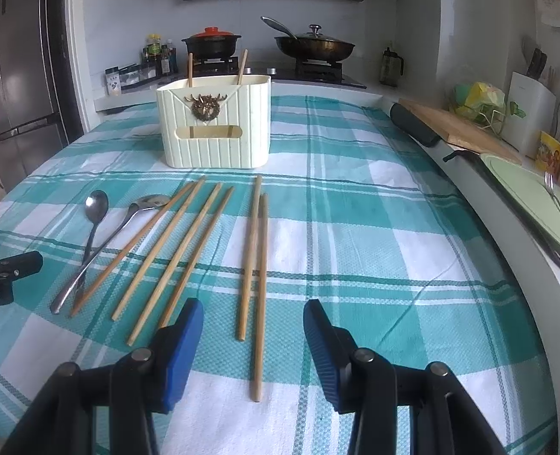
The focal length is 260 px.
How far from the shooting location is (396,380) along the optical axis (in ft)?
0.209

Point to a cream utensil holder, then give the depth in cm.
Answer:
(215, 131), 33.9 cm

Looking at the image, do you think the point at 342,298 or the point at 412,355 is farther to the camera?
the point at 342,298

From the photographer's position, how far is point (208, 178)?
351 millimetres

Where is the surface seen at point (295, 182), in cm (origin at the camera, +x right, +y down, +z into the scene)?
(2.1, -5.9, 34.8)

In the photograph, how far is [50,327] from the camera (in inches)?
5.89

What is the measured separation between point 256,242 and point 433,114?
525 mm

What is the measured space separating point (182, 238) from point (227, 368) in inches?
5.68

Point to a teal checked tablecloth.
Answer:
[363,246]

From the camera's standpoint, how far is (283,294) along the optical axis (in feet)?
0.685

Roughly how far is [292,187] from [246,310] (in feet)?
0.628

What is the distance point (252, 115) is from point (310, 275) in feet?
0.732

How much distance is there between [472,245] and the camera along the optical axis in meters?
0.265

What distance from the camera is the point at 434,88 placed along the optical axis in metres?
0.731

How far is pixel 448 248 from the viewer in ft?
0.856

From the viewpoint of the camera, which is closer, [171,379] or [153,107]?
[171,379]

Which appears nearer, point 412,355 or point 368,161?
point 412,355

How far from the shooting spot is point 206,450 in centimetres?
10.7

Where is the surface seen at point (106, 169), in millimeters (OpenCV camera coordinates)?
(-299, -104, 376)
